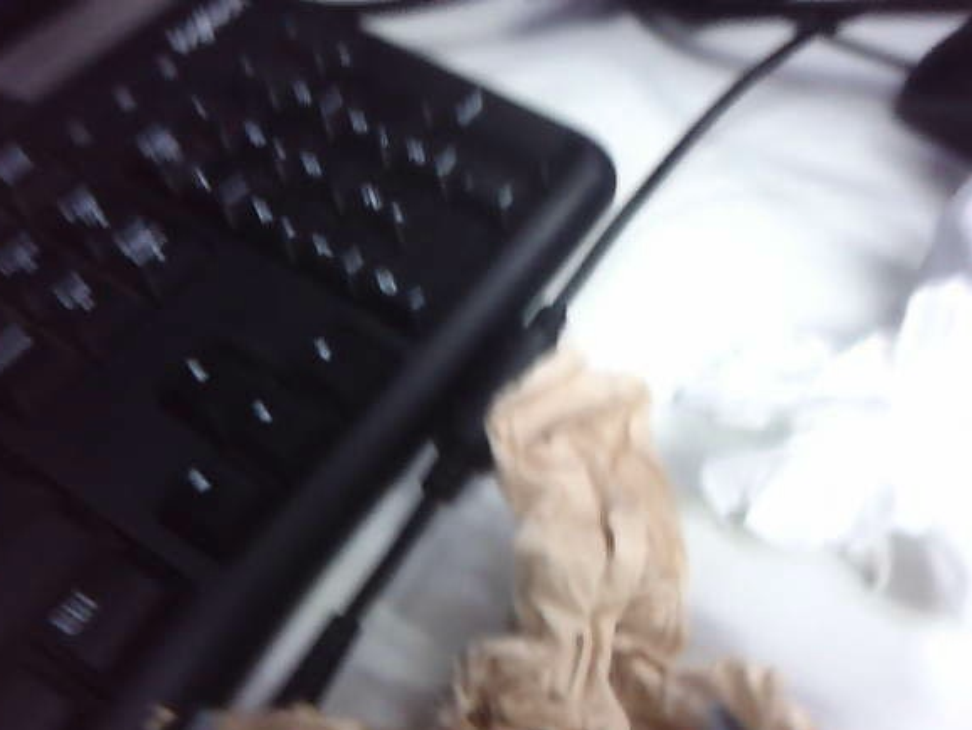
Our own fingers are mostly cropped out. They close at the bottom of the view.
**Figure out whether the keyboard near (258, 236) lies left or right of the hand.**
left

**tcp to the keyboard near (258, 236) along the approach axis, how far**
~0.100 metres

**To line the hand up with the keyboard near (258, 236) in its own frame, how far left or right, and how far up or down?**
0.051 metres left, 0.030 metres up

